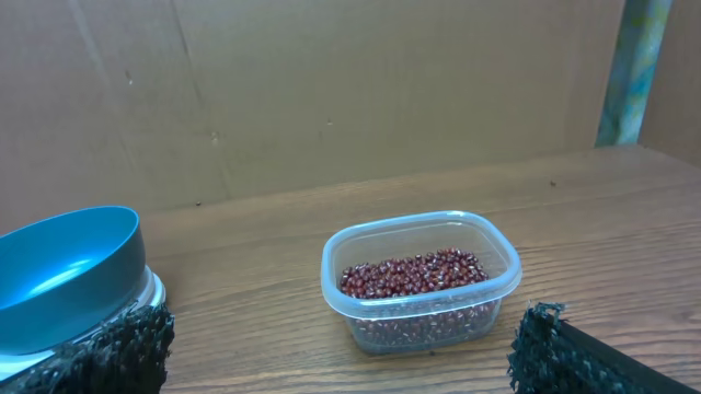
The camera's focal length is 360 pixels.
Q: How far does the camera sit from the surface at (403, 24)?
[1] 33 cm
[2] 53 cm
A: 2
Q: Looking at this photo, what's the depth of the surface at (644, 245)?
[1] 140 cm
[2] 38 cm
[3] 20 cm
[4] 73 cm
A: 2
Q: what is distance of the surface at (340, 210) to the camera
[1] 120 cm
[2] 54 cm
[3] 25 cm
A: 2
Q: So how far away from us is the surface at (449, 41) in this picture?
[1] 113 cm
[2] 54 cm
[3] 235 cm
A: 2
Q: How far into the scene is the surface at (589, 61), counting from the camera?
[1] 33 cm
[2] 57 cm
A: 2
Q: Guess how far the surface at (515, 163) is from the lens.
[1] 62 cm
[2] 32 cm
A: 1
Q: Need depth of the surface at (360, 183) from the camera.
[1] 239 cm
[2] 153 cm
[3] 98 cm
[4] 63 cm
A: 4
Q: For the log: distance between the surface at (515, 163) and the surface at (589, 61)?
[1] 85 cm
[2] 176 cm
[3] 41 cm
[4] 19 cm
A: 4
